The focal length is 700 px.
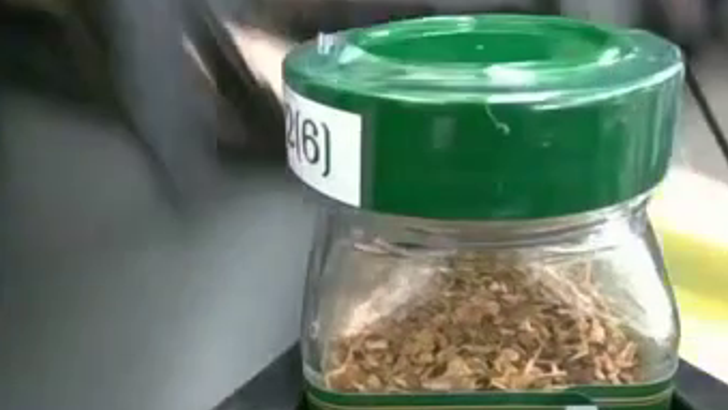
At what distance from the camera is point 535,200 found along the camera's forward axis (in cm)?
6.8

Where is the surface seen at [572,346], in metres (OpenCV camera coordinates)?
(0.022, 0.015, 0.072)

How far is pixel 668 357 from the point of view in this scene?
0.246ft

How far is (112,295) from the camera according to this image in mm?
384

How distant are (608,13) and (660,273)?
0.298ft

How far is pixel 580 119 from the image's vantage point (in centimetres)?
6.5

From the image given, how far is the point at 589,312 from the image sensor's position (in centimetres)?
7.2

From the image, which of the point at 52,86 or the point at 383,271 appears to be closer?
the point at 383,271

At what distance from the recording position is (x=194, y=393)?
0.345m

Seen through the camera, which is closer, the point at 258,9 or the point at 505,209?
the point at 505,209

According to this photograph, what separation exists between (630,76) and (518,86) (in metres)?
0.012

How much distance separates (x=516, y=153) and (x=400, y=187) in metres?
0.012

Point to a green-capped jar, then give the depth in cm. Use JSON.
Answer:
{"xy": [486, 327], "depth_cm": 7.3}

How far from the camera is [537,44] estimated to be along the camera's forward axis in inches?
3.39

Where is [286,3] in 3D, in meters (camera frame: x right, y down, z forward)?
(-0.018, -0.047, 0.170)

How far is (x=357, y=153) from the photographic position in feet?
0.231

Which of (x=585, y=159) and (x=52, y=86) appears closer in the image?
(x=585, y=159)

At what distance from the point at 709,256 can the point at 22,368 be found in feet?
1.417
